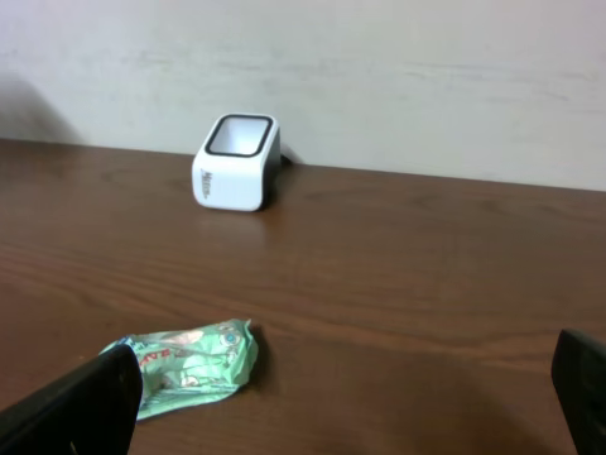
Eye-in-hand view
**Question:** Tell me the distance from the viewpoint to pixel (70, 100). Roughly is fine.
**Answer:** About 69cm from the camera.

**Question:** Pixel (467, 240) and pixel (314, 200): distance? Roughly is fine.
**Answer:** About 20cm apart.

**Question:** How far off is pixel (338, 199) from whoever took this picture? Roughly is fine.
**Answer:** Close to 54cm.

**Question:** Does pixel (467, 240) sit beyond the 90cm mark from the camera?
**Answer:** nope

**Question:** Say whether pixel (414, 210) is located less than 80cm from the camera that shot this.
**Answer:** yep

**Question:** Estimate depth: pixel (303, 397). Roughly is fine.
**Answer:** It's roughly 28cm from the lens.

